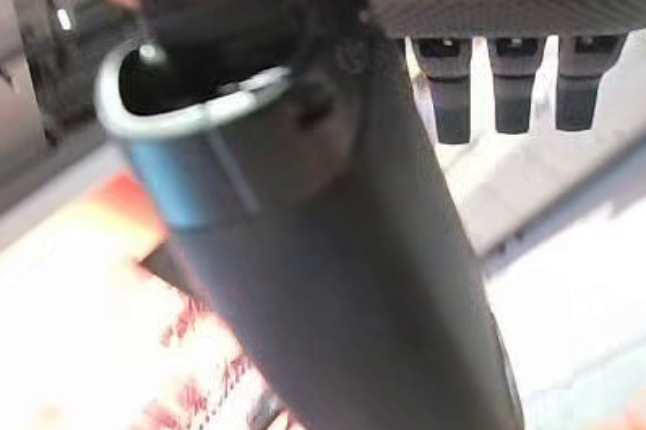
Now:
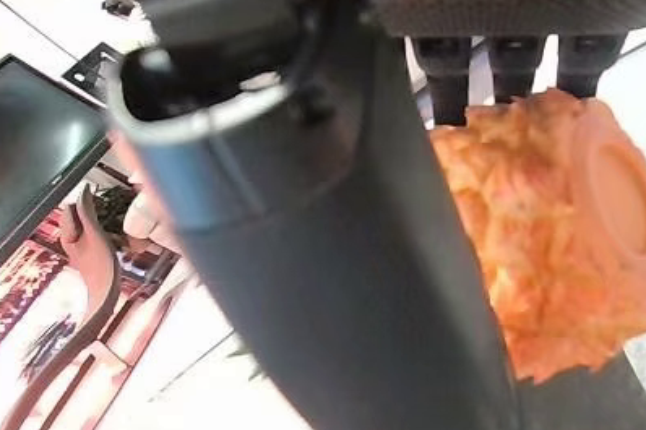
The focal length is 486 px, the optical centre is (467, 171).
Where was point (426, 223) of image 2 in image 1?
on the gripper
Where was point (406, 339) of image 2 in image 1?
on the gripper
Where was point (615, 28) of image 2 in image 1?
on the gripper
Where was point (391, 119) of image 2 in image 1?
on the gripper
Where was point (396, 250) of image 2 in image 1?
on the gripper
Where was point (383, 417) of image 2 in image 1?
on the gripper
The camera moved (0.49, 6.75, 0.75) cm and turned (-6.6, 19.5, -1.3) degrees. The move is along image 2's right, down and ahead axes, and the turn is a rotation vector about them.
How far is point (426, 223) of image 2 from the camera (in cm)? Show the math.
Match in image 1: it moves with the camera, so can't triangulate
Depth by eye ≈ 6.9 cm
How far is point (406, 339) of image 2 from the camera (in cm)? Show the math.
Match in image 1: it moves with the camera, so can't triangulate
Depth by eye ≈ 6.9 cm
